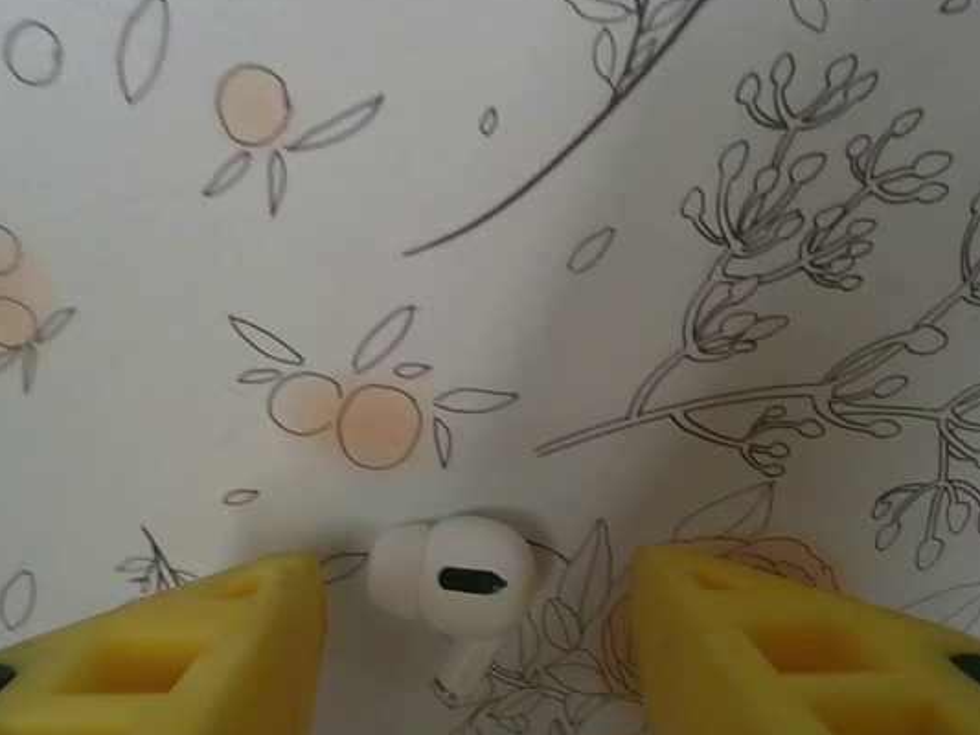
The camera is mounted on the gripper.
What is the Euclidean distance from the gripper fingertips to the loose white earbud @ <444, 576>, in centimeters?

0.6

